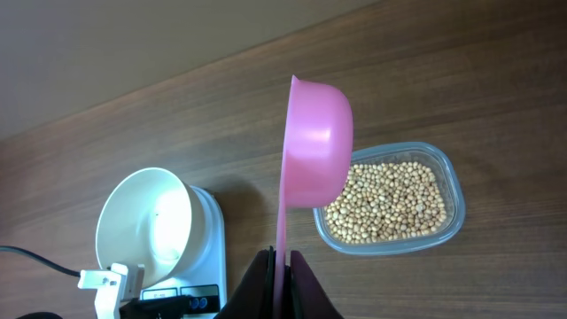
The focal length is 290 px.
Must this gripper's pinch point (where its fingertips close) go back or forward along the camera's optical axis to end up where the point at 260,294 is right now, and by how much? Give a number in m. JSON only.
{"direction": "back", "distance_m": 0.031}

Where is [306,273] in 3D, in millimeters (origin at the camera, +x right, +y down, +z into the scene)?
(7, 30, 75)

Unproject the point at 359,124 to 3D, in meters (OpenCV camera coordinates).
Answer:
(0.120, -0.053, 0.438)

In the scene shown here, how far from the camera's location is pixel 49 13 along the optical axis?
452 mm

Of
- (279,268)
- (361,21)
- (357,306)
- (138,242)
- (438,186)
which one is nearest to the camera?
(279,268)

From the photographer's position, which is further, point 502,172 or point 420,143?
point 502,172

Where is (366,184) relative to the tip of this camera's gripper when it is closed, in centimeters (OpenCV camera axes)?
(10.6, -0.3, 25.8)

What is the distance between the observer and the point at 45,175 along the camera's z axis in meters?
0.676

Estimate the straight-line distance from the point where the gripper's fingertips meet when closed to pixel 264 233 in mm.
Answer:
352

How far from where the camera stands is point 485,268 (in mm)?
328

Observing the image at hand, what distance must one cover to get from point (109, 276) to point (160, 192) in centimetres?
15.1

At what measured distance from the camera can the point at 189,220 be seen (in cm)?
36.9

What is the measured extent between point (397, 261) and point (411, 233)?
5.5 centimetres

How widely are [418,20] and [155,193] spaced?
506 mm

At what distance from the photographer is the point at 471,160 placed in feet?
1.208

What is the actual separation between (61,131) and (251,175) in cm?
55.6

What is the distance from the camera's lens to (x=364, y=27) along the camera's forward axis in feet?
1.608

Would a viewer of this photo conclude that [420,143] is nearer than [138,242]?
Yes

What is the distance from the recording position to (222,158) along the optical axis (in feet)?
1.667

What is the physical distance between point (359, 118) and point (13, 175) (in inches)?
33.62

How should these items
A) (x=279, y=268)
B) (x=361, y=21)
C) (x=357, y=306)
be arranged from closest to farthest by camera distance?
1. (x=279, y=268)
2. (x=357, y=306)
3. (x=361, y=21)

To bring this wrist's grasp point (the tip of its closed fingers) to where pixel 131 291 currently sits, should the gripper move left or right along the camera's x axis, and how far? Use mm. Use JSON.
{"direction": "left", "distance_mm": 179}

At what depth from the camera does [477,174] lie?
14.22 inches

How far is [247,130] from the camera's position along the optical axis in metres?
0.508

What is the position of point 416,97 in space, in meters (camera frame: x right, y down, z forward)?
(0.200, -0.090, 0.419)

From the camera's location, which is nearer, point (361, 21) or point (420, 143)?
point (420, 143)

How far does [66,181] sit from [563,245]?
0.861 meters
